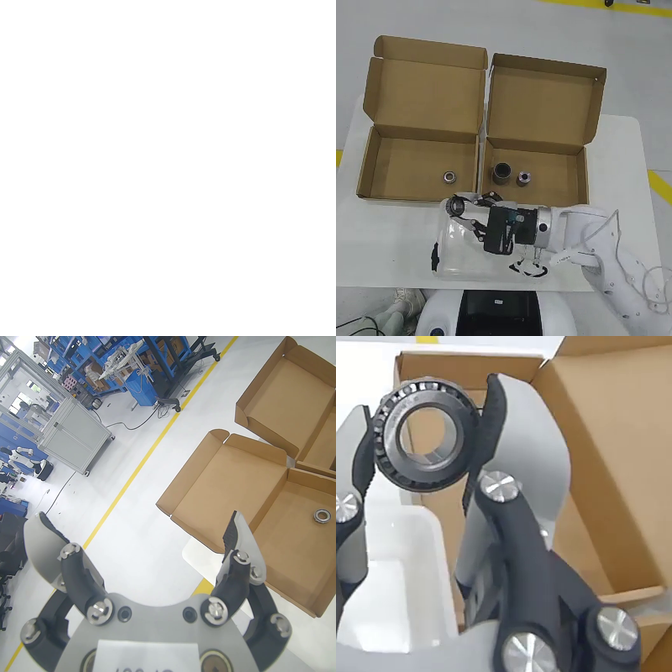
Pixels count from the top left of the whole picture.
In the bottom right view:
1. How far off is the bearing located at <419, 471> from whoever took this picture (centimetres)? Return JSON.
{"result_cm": 11.8}
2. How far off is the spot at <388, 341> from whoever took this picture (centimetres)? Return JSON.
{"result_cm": 134.2}
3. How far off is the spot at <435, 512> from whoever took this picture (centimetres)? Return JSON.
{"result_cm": 41.8}
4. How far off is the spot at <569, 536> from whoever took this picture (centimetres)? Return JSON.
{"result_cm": 46.7}
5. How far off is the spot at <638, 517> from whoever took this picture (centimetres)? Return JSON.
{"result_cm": 42.7}
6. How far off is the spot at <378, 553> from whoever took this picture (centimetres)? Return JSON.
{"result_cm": 37.5}
